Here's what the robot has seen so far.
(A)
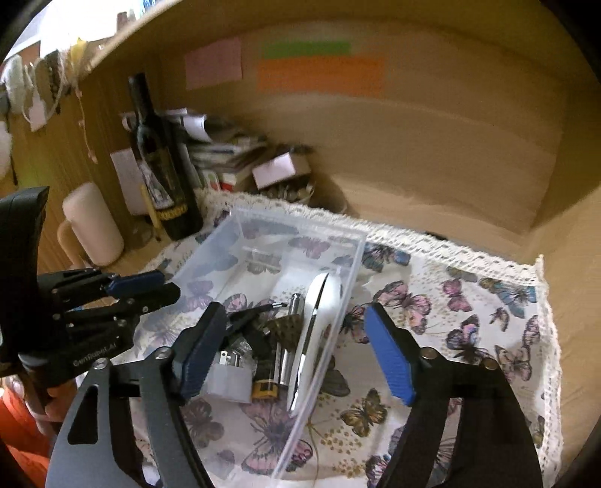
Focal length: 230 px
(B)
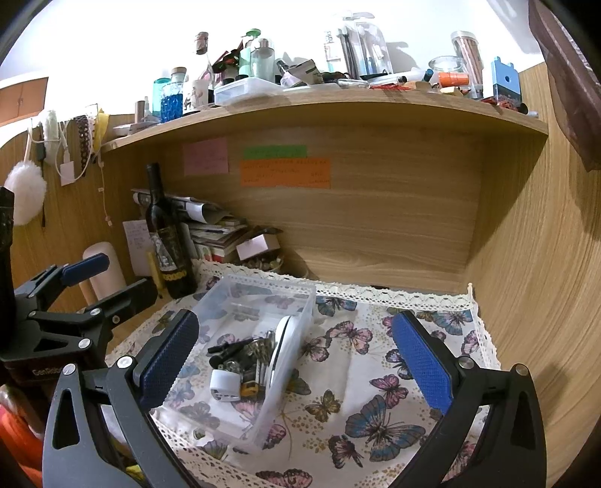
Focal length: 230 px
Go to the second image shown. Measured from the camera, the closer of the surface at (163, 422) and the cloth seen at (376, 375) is the surface at (163, 422).
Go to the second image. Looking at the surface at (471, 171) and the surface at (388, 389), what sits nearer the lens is the surface at (388, 389).
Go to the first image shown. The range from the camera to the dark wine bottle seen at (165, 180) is 29.4 centimeters.
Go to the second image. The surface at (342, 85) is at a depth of 19.4 centimeters.
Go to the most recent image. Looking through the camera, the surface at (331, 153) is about 41.5 centimeters away.
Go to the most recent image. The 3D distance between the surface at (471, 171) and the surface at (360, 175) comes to 22.8 centimeters.
